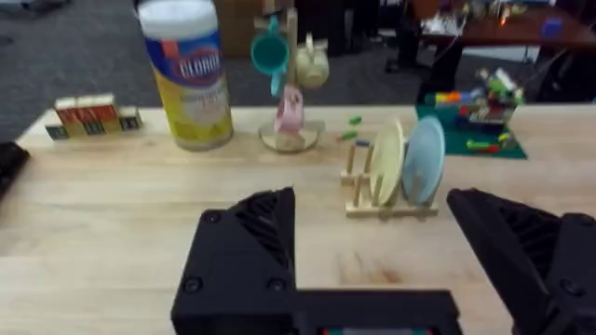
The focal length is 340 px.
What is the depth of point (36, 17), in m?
4.237
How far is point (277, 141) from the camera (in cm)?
59.4
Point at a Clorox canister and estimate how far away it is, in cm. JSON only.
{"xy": [179, 21], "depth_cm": 45.7}
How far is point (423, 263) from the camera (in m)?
0.412
